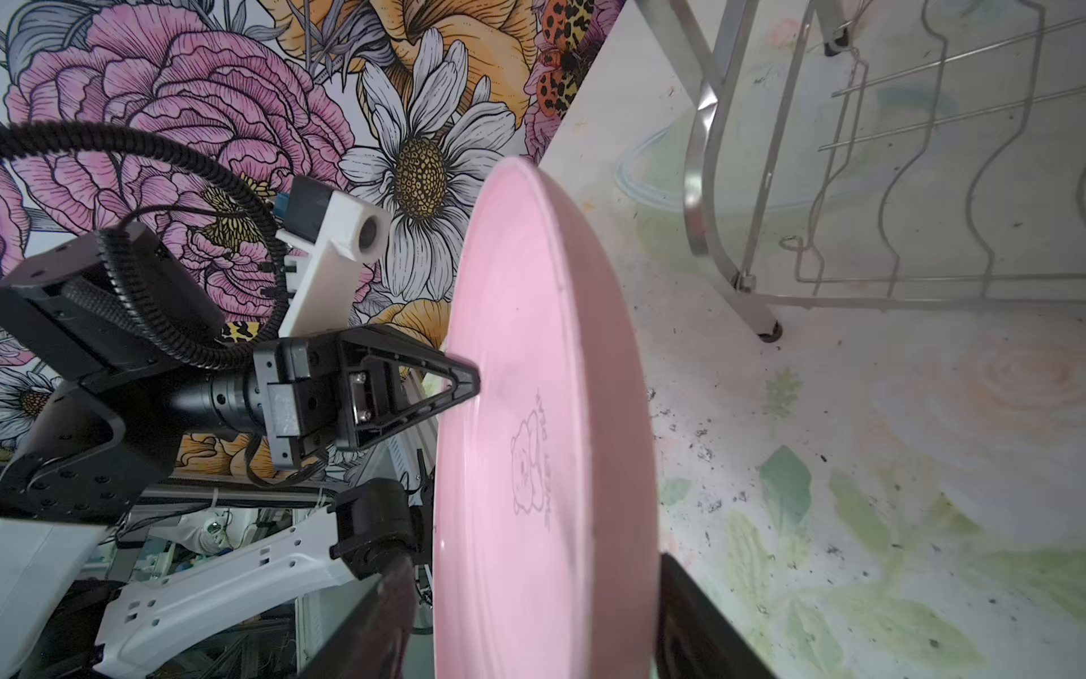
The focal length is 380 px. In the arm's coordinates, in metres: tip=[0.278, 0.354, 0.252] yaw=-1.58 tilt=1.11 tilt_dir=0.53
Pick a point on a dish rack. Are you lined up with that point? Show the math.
Dish rack: at (948, 220)
Going straight down, the gripper lands at: (790, 549)
Error right in the image ≈ 0.126 m
Error up in the image ≈ 0.174 m
Image right, in the arm's axes = (cos(yaw), sin(yaw)) = (cos(-1.58), sin(-1.58)) = (-0.009, -1.000)
Image up, in the arm's axes = (-sin(yaw), cos(yaw)) = (1.000, -0.009)
Move = error right · image right + error up · image up = 0.126 · (-0.009, -1.000) + 0.174 · (1.000, -0.009) = (0.173, -0.128) m
Goal = tip + move = (0.278, 0.354) + (0.173, -0.128) = (0.451, 0.226) m
Distance to move = √(0.173² + (-0.128)²) = 0.215 m
Lined up (within 0.02 m)? 0.215 ≥ 0.02, so no
